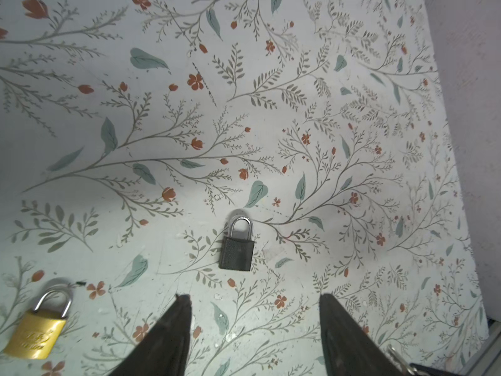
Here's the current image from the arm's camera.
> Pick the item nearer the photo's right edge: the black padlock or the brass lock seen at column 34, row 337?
the black padlock
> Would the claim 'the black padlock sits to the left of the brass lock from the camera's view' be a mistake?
yes
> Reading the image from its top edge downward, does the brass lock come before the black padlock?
no
